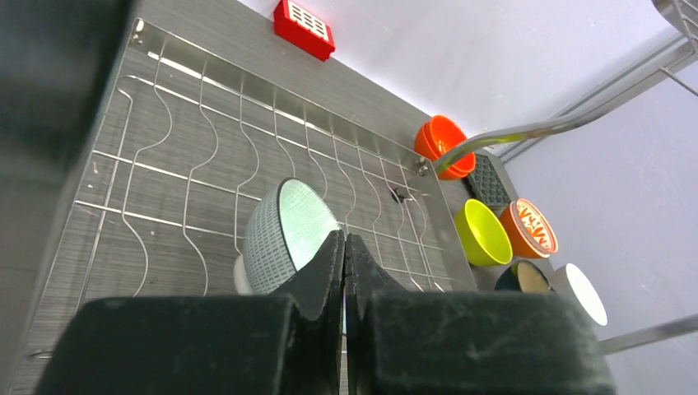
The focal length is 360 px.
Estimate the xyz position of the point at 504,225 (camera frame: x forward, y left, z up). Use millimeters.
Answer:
(646, -285, -47)

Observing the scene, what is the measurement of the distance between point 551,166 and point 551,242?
0.297 meters

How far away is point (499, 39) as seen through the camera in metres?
0.684

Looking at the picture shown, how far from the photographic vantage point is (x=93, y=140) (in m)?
0.274

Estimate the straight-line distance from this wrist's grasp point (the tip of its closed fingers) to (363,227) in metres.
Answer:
0.295

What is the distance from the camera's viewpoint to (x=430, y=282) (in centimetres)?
46.8

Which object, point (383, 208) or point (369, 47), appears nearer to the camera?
point (383, 208)

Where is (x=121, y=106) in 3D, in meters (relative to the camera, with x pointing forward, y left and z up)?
(0.316, 0.204, 0.084)

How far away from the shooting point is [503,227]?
2.127ft

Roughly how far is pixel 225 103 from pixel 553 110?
80.3cm

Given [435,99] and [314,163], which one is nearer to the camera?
[314,163]

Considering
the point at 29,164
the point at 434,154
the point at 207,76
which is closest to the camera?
the point at 29,164

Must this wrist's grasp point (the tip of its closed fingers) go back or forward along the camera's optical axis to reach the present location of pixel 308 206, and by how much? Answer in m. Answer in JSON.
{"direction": "forward", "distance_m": 0.113}

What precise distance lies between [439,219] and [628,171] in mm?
530

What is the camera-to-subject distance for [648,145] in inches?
28.91

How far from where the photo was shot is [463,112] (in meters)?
0.836

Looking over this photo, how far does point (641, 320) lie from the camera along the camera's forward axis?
669mm

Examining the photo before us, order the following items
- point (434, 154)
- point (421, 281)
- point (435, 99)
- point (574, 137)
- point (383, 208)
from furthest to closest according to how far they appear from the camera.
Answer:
point (574, 137), point (435, 99), point (434, 154), point (383, 208), point (421, 281)

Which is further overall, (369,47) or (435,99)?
(435,99)

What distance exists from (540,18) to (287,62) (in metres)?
0.485

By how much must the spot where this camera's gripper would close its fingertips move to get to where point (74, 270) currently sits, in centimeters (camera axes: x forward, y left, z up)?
(8.2, 17.8, -2.9)

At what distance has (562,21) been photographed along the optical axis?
0.668 m

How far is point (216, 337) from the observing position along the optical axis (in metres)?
0.032

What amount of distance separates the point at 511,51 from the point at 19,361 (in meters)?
0.824

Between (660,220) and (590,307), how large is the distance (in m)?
0.246

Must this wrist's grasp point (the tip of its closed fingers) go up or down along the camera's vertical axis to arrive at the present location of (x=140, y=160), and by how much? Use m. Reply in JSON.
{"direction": "up", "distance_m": 0.052}

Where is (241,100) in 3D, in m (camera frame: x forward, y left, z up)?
(0.417, 0.126, 0.116)
